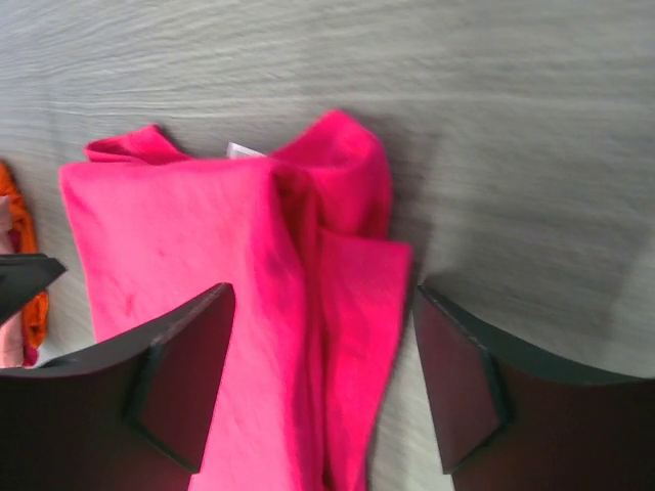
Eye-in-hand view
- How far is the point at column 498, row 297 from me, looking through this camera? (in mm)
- roughly 133 millimeters
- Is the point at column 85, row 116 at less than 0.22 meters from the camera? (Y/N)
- N
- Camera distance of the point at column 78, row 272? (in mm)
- roughly 376 millimeters
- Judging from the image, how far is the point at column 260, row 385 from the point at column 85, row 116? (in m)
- roughly 0.250 meters
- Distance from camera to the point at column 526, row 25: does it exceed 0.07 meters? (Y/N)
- Y
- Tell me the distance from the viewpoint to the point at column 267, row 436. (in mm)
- roughly 173 millimeters
